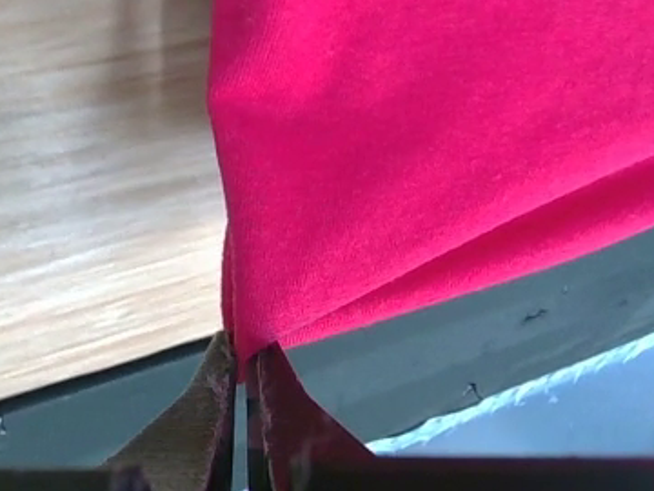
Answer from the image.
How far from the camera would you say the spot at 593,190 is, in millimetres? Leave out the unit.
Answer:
190
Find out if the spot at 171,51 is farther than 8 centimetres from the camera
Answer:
Yes
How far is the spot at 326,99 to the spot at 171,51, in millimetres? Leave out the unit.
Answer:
32
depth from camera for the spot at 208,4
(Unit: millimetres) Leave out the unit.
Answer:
134
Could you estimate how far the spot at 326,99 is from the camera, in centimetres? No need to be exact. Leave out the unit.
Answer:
15
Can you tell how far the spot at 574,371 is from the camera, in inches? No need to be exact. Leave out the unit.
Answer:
14
